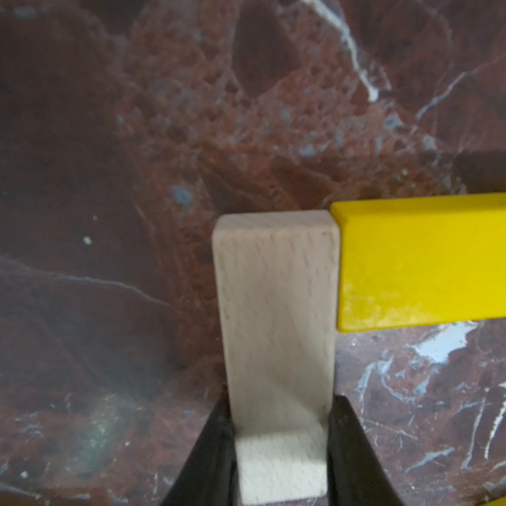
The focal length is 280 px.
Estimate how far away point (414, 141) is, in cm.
7.3
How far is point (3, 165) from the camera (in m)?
0.07
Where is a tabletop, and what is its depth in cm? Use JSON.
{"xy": [55, 175], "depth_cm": 6.7}
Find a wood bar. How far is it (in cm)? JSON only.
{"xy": [277, 315], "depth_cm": 6.9}
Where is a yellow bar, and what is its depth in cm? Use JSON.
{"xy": [494, 258], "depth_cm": 7.0}
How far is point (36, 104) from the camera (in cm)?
6.2
